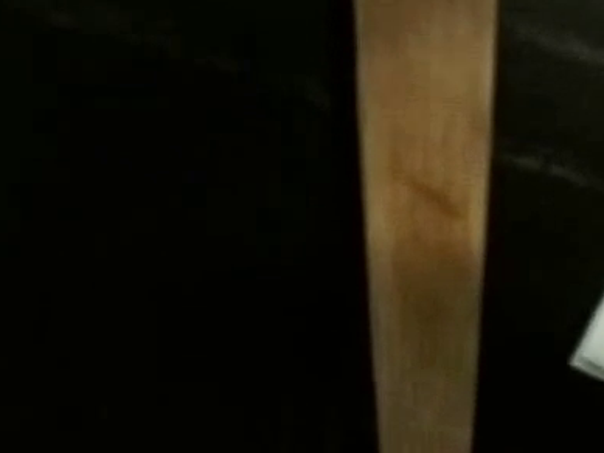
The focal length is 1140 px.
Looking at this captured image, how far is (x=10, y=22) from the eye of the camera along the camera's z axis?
0.527 ft

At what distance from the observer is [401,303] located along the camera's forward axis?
0.521 feet

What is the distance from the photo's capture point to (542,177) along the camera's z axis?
162mm

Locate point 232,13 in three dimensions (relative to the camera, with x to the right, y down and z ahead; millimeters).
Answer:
(-9, -29, 159)

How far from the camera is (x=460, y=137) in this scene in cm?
15.4

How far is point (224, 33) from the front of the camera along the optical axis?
160 mm

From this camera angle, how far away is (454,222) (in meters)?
0.156

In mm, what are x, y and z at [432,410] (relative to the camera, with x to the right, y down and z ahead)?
(19, 27, 162)

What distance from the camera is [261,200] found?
0.164m

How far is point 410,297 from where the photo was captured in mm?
159

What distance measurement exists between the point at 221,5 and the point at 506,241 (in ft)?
0.170

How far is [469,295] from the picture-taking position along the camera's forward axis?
0.159 meters

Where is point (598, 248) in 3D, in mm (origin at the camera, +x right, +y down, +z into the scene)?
(43, 3, 164)
